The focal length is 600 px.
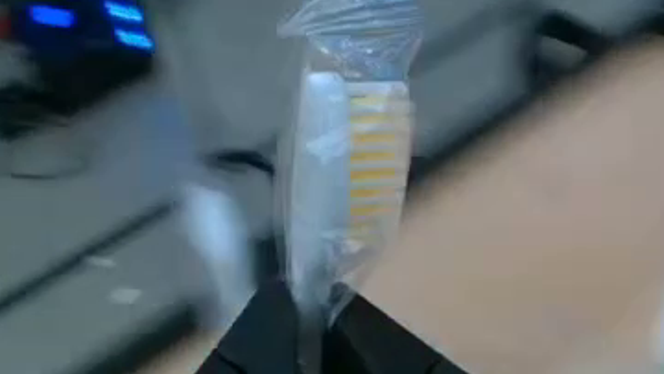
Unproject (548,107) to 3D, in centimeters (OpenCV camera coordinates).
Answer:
(16.7, -6.2, 49.6)

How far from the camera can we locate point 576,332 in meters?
0.35

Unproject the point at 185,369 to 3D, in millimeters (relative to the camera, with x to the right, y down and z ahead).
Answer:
(-91, 113, 357)

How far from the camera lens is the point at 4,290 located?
1588 mm

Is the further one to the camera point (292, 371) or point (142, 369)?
point (142, 369)

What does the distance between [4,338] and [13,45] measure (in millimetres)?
1254

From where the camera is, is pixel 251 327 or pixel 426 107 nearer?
pixel 251 327

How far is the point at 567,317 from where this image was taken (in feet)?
1.17

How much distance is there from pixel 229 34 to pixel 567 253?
7.609 ft

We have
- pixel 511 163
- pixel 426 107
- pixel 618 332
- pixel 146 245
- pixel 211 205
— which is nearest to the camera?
pixel 211 205

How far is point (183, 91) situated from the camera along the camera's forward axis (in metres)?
2.23

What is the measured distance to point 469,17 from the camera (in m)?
2.30

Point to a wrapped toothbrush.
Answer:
(349, 155)

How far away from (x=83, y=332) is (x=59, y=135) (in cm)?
97.9

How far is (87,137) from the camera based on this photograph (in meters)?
2.11

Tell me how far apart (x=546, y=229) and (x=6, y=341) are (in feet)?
4.89

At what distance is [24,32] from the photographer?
1.99 metres

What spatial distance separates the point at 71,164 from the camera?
199.5cm
